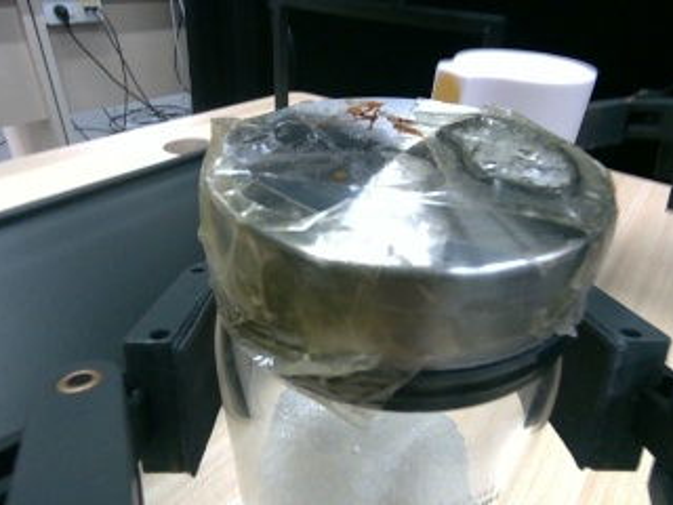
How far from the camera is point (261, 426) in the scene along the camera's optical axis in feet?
0.255

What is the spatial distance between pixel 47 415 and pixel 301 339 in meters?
0.037

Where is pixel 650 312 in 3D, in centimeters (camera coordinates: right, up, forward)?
(19.9, -3.8, 28.7)

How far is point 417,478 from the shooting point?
0.071m

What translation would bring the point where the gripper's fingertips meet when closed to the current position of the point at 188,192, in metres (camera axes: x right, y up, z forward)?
(-0.131, 0.057, 0.261)

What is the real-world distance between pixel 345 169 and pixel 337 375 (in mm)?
32

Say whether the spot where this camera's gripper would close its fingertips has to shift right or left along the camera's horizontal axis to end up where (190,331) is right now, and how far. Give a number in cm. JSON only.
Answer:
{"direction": "left", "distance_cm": 3.4}

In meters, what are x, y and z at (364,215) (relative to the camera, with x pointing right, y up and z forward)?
(0.004, 0.005, 0.061)

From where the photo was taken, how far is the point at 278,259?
0.185 ft

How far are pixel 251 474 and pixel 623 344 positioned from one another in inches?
2.80

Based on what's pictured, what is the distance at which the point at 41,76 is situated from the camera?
4.534ft

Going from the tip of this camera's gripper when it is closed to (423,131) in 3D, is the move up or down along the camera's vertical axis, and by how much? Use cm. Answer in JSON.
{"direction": "up", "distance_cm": 3.0}

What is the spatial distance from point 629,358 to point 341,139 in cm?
6.1

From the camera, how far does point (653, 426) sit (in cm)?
7.3

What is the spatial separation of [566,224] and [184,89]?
6.401 feet

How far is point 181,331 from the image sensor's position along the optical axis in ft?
0.253

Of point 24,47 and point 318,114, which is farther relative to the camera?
point 24,47

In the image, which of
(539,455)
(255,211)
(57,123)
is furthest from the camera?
(57,123)

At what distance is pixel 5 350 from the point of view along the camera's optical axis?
0.234 m

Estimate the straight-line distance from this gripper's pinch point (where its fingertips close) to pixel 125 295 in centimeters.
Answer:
20.5

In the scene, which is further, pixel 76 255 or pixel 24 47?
pixel 24 47

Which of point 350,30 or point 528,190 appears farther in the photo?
point 350,30

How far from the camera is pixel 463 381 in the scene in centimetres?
6.2

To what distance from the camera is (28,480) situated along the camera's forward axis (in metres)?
0.052

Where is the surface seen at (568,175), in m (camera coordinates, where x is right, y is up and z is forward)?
(0.037, 0.012, 0.073)

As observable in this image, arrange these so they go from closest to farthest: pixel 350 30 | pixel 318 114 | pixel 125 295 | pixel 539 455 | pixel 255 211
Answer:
pixel 255 211, pixel 318 114, pixel 539 455, pixel 125 295, pixel 350 30
